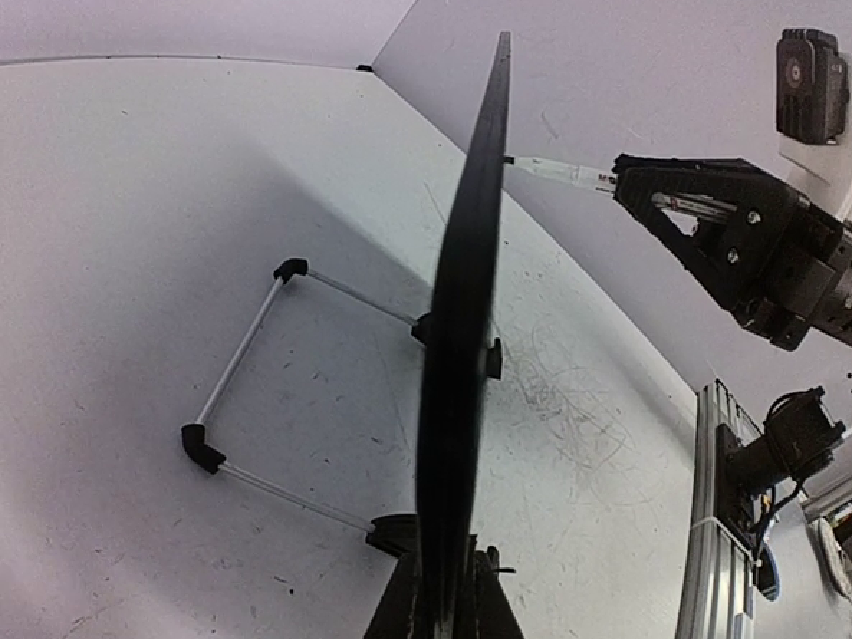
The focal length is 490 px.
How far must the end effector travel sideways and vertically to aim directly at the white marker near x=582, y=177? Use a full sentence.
The in-plane displacement between the gripper axis and the white marker near x=582, y=177 amounts to 2.3 inches to the right and 2.2 inches up.

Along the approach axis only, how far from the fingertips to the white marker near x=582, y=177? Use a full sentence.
Moving straight along its axis, the tool tip reaches the level of the white marker near x=582, y=177 after 6.0 inches.

